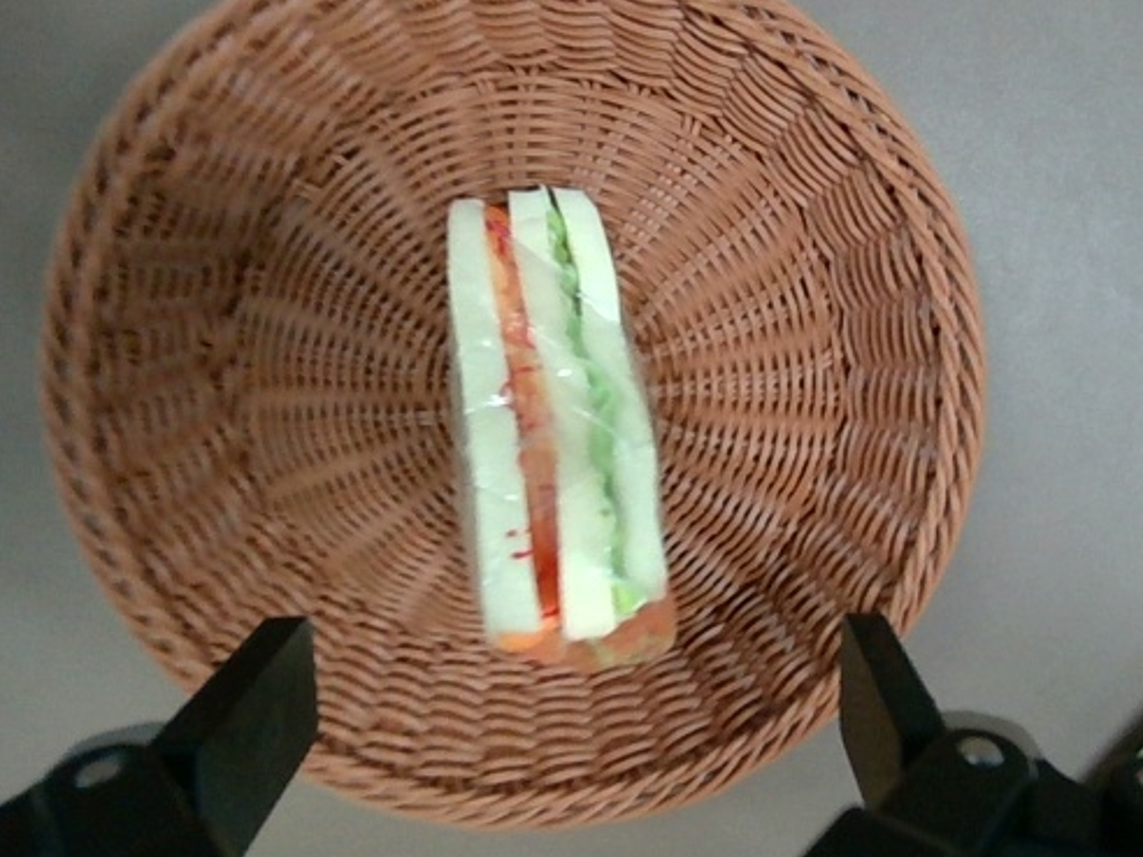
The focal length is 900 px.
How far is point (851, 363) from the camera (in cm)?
32.1
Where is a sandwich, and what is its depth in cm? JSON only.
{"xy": [556, 421], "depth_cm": 23.7}
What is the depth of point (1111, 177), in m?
0.324
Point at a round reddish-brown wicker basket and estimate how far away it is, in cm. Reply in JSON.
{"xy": [874, 179], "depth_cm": 27.5}
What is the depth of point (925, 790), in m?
0.099
